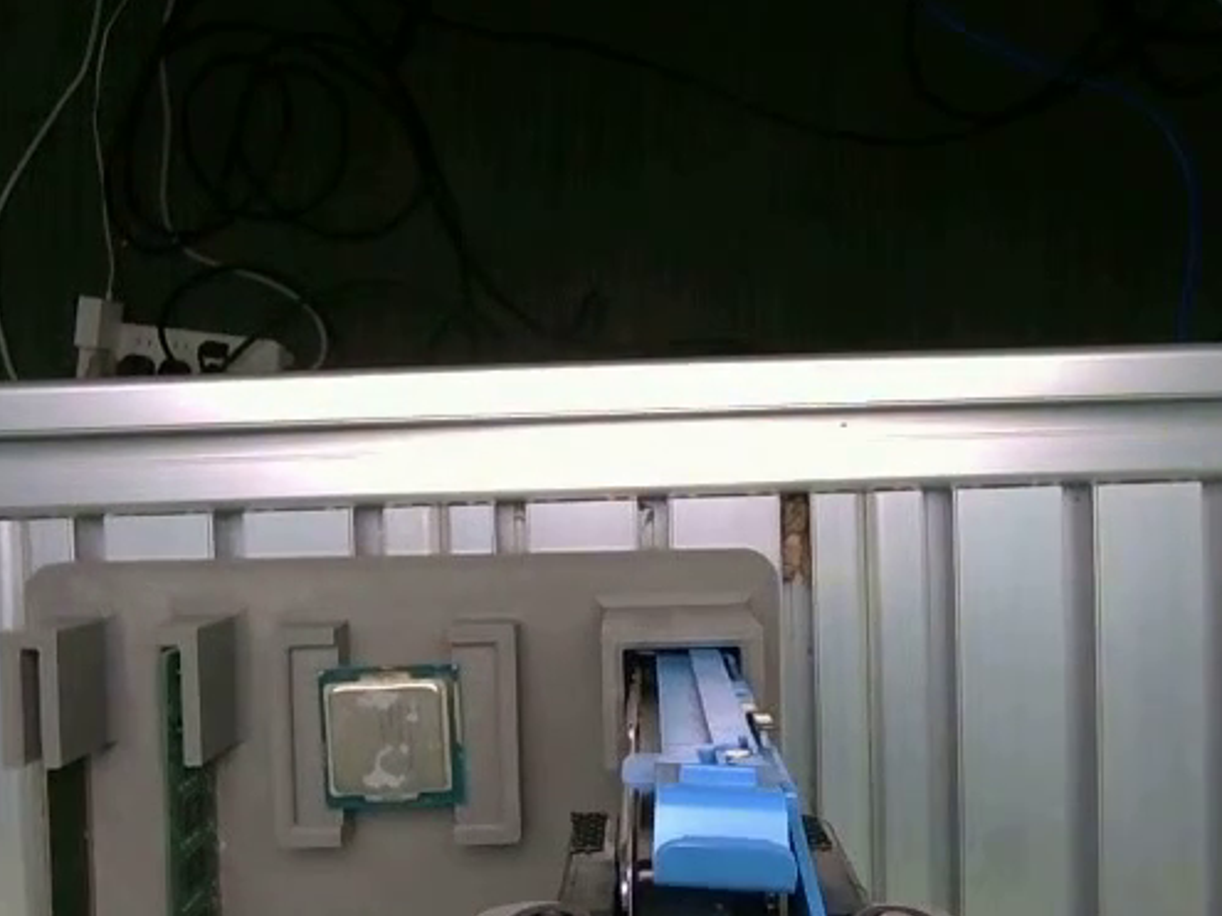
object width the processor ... 0.04 m
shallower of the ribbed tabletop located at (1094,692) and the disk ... the disk
